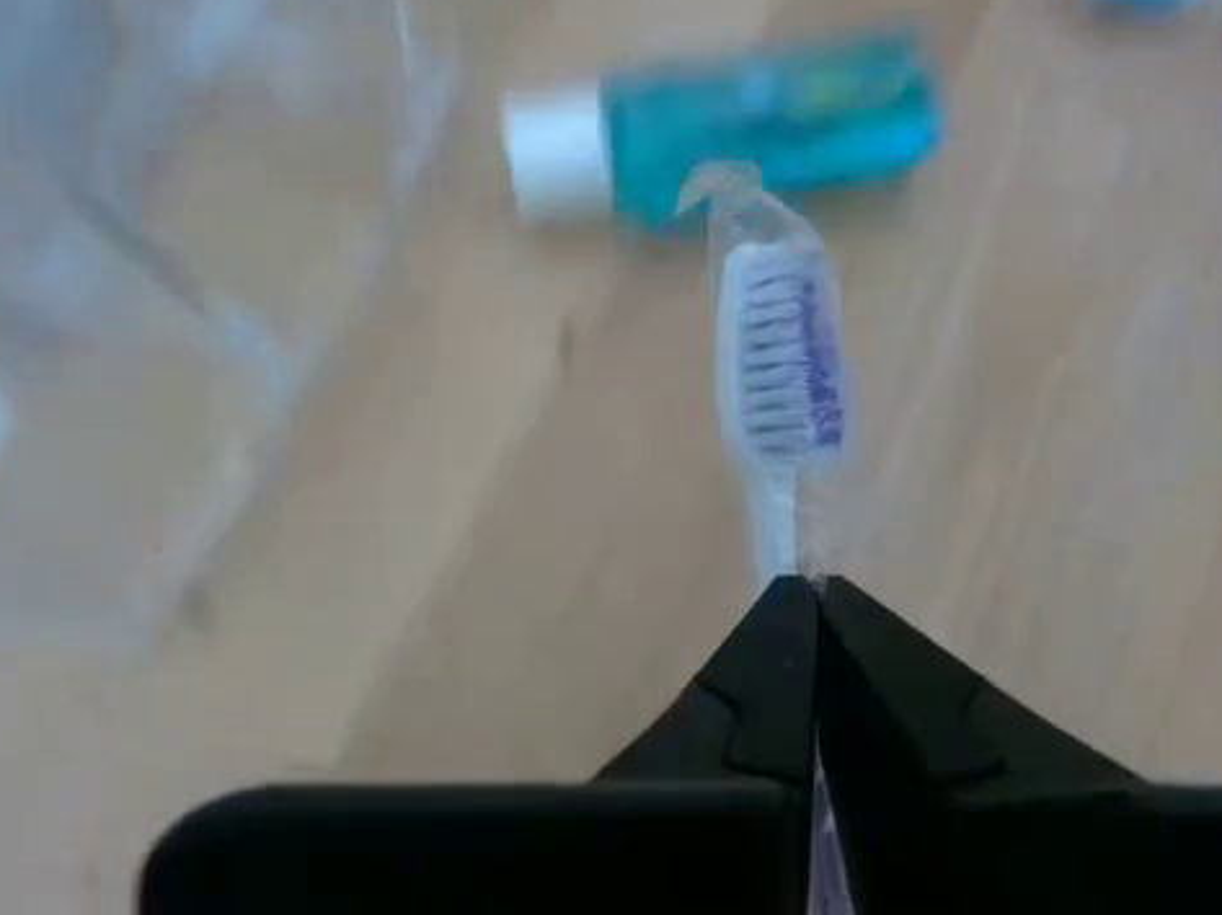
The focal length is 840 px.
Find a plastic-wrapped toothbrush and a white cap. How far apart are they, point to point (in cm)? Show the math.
Plastic-wrapped toothbrush: at (781, 376), depth ≈ 12.0 cm
White cap: at (556, 148), depth ≈ 17.2 cm
Offset in the image plane ≈ 6.7 cm
Depth offset = 17.2 - 12.0 = 5.2 cm
Straight-line distance = √(offset in the image plane² + depth offset²) = √(6.7² + 5.2²) = 8.5 cm
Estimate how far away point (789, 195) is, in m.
0.185
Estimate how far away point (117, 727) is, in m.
0.153
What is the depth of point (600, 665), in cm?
16.3
